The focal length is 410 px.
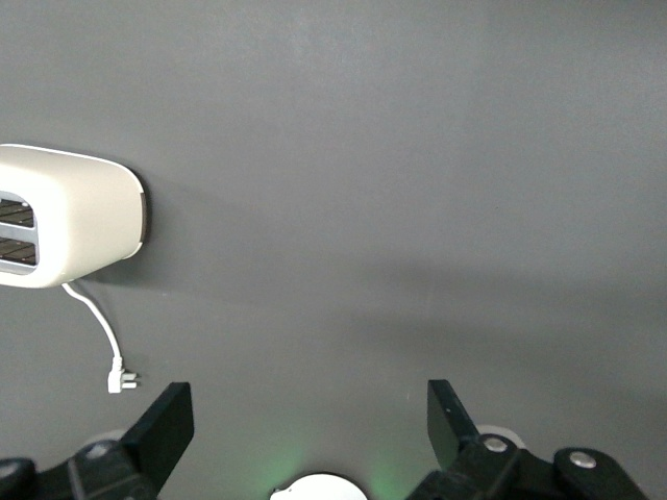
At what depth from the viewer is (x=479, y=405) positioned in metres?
0.587

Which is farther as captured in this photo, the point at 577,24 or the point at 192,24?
the point at 192,24

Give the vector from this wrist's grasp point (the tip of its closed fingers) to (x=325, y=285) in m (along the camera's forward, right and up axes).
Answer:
(0.400, -0.005, 0.018)

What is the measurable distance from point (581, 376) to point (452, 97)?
1.374ft

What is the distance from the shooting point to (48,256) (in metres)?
0.417

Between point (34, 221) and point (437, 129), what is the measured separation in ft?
1.499

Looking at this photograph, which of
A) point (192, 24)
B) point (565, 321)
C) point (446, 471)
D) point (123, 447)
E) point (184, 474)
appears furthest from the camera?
point (184, 474)

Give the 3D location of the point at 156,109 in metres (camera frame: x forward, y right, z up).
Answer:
(0.525, -0.235, 0.189)

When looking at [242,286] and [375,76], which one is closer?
[375,76]

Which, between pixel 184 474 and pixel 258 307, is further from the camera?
pixel 184 474

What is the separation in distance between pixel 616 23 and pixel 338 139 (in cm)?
33.4

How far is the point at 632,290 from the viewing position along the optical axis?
1.707 ft

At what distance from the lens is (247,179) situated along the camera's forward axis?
1.761 feet

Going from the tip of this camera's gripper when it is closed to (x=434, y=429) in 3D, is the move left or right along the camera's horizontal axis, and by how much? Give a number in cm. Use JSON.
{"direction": "right", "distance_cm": 4.4}

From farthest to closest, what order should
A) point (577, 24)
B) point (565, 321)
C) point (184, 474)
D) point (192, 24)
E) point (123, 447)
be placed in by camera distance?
point (184, 474), point (565, 321), point (192, 24), point (577, 24), point (123, 447)

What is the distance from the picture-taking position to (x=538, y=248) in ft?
1.704

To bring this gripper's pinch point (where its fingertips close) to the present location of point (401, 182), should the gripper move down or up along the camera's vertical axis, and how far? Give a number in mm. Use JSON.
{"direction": "up", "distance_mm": 154}

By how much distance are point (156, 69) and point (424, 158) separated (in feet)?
1.179

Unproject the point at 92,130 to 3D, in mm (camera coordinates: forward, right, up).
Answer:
(541, -330, 167)

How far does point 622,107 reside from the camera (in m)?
0.467

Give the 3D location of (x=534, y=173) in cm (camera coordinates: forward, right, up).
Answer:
(49.6, 24.4, 10.0)

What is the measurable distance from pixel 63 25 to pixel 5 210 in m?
0.255

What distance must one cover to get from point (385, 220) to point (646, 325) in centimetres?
37.4

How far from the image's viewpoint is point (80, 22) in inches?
19.94

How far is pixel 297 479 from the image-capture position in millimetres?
659

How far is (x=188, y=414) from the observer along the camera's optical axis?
0.149 m

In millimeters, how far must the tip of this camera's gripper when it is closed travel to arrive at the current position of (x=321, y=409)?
487
